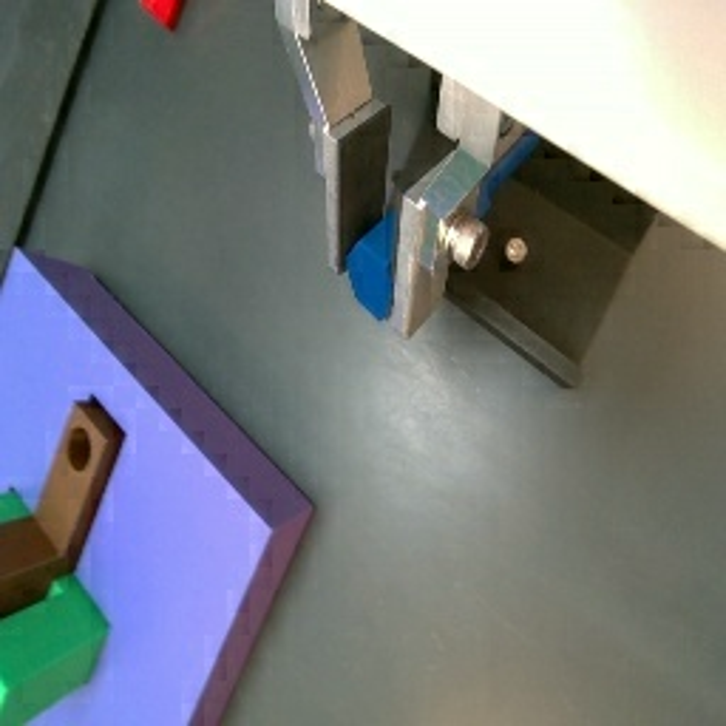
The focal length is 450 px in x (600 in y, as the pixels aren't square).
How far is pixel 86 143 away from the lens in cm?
34.6

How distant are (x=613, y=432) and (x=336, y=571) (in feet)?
0.529

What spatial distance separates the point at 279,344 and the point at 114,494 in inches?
4.55

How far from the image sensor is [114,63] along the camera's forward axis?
339 mm

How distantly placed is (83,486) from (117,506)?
0.79 inches

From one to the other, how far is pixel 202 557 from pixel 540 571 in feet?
0.575

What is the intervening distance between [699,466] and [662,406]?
0.082ft

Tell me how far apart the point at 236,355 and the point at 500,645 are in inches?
7.94

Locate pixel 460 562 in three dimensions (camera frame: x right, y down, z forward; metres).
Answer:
(0.058, 0.080, 0.240)

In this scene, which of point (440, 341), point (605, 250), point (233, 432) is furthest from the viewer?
point (233, 432)

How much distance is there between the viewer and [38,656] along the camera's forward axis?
0.221 m

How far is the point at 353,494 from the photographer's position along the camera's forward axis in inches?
10.31

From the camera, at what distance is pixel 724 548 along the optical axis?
0.658 feet

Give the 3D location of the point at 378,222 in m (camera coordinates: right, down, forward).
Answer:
(0.009, -0.039, 0.161)

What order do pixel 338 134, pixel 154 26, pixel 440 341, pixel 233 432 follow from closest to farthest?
pixel 338 134 → pixel 440 341 → pixel 233 432 → pixel 154 26

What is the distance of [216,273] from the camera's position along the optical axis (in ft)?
0.985

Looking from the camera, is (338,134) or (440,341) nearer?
(338,134)

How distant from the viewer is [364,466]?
0.260 metres

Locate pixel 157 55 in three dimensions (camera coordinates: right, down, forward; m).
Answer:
(-0.145, -0.172, 0.324)

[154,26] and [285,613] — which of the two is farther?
[154,26]

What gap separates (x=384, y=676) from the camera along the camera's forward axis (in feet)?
0.827

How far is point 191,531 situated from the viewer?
0.235 m

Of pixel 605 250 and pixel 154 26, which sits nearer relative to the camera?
pixel 605 250
